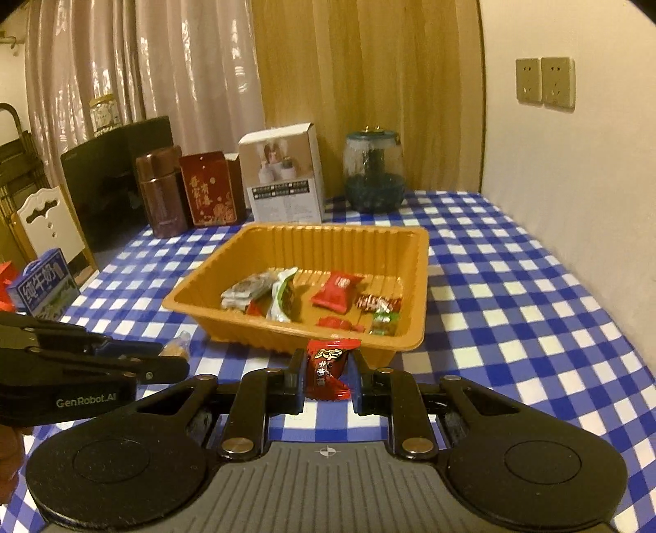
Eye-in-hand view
(1) Find the depth of the red foil candy at [328, 369].
1. 249 millimetres
2. 133 millimetres
Solution: 2.
(2) depth from camera for the point at [348, 151]
1. 550 millimetres
2. 1874 millimetres
3. 1016 millimetres
4. 298 millimetres
Solution: 1.
(3) Measure the red foil candy at [328, 369] to the point at [267, 194], straight line.
1. 1981 millimetres
2. 486 millimetres
3. 982 millimetres
4. 3999 millimetres
Solution: 2.
(4) Is the point at [536, 276] nearer the camera than the point at [306, 108], or is it the reverse?
1. the point at [306, 108]
2. the point at [536, 276]
Solution: 2.
